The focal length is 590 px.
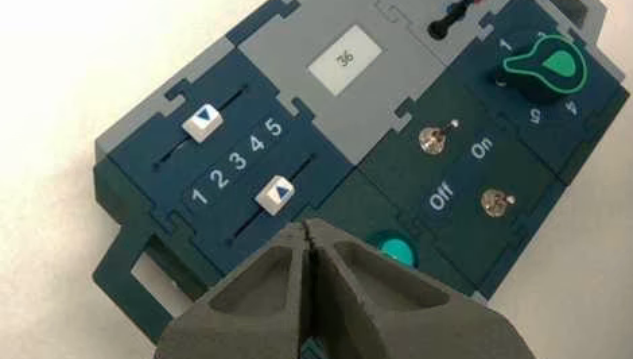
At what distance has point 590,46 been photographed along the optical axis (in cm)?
43.4

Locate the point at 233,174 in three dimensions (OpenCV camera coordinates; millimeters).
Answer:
(-46, -3, 320)

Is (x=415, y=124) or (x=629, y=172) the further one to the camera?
(x=629, y=172)

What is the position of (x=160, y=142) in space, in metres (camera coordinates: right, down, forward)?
(-0.085, -0.020, 0.311)

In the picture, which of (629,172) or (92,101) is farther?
(629,172)

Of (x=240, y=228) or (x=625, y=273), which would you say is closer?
(x=240, y=228)

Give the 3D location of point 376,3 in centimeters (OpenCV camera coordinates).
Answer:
(3.9, -11.6, 38.3)

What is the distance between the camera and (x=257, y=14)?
0.35 metres

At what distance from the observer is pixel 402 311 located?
0.300ft

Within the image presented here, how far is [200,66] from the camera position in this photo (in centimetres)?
33.0

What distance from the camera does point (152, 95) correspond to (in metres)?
0.32

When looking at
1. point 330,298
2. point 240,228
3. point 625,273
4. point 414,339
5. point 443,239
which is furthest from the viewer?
point 625,273

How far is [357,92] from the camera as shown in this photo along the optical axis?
36.1 centimetres

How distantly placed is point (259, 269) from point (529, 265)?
0.39 metres

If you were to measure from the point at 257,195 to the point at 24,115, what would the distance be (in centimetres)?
16.8

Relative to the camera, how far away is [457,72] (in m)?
0.39

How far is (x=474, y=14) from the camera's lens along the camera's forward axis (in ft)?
1.34

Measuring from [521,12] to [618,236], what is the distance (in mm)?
202

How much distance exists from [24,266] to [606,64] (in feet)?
1.37

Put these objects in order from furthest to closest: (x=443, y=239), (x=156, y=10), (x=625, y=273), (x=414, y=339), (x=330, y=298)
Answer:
1. (x=625, y=273)
2. (x=156, y=10)
3. (x=443, y=239)
4. (x=330, y=298)
5. (x=414, y=339)

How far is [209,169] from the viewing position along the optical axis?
0.32 metres

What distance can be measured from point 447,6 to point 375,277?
1.101 feet

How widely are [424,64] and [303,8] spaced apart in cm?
8.7
